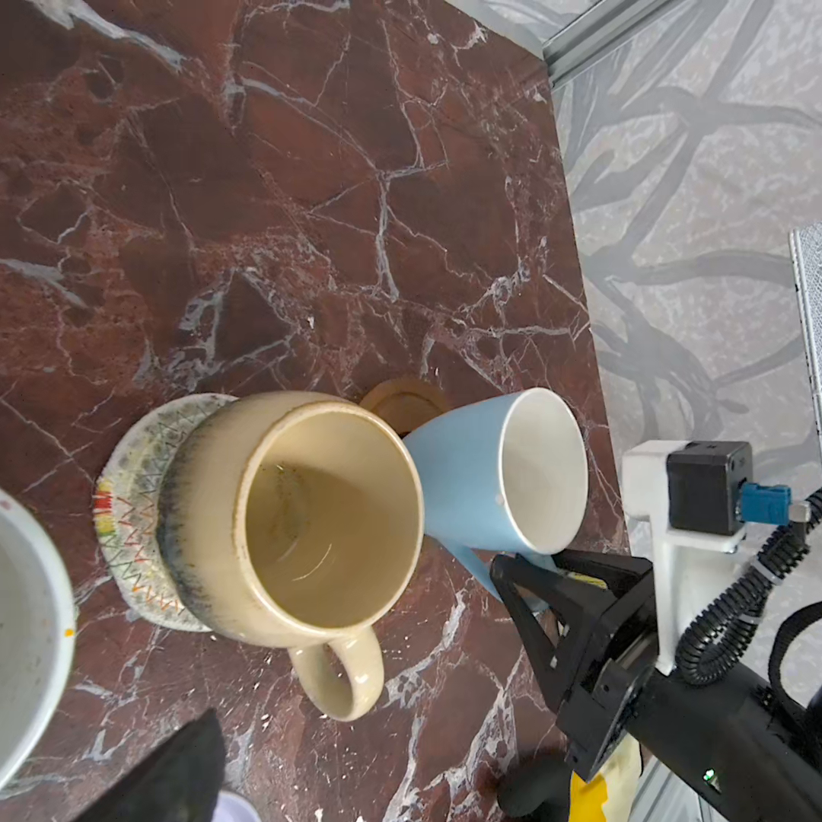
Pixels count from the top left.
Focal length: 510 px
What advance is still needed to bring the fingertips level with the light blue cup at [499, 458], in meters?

0.165 meters.

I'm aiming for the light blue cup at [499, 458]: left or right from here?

Right.

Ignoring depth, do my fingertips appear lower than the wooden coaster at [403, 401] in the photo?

Yes.

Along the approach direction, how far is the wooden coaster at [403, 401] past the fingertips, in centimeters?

25.8 centimeters.

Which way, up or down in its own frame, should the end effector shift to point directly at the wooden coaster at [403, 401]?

Down.

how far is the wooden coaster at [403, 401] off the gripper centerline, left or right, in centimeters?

Left by 4.0 centimeters.

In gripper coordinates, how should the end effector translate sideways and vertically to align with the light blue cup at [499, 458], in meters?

Right by 0.017 meters, down by 0.028 meters.

